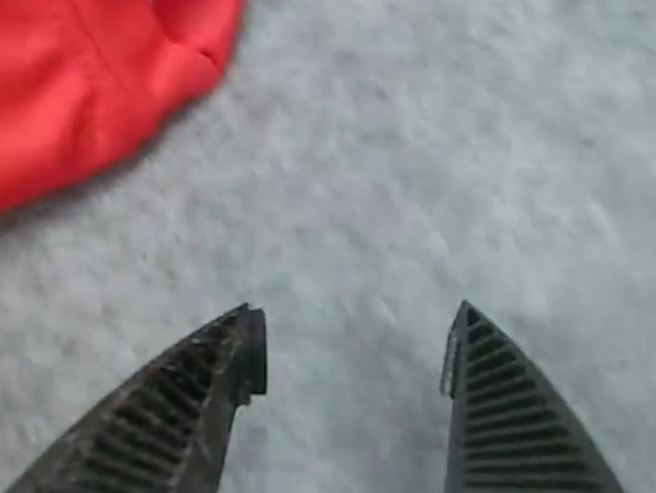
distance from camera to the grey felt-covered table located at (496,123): 16.2 cm
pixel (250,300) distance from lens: 15.7 cm
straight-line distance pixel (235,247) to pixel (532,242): 7.4 cm
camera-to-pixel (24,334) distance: 15.5 cm
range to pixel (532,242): 16.1 cm
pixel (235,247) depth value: 15.8 cm
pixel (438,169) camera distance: 16.1 cm
